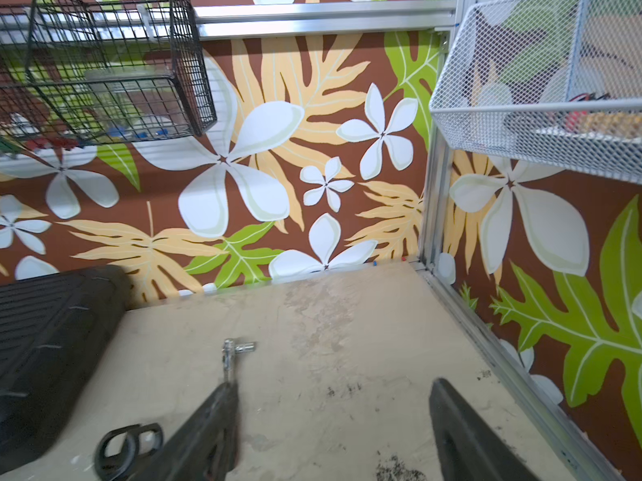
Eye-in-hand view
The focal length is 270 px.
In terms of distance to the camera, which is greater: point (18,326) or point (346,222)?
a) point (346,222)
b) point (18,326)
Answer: a
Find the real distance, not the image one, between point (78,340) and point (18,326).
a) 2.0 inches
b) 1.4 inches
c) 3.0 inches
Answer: c
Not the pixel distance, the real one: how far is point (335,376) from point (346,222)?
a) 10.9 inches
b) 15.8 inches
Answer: a
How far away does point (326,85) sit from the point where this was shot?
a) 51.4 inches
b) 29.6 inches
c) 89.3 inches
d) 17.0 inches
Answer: d
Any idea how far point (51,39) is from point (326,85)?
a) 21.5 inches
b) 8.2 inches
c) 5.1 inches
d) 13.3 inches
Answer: d
